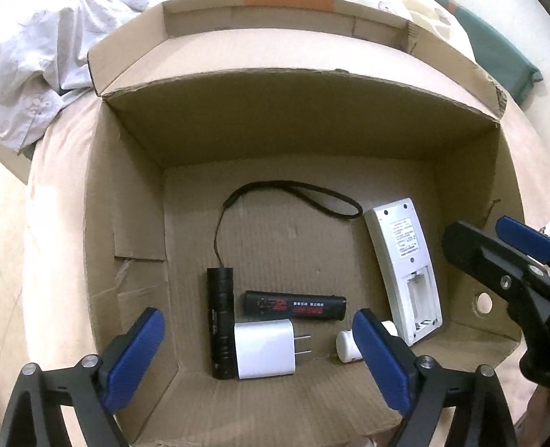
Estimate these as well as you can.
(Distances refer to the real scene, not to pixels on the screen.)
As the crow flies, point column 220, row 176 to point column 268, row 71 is 0.107 m.
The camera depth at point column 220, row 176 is 0.194 m.
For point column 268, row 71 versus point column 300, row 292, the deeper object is point column 300, row 292.
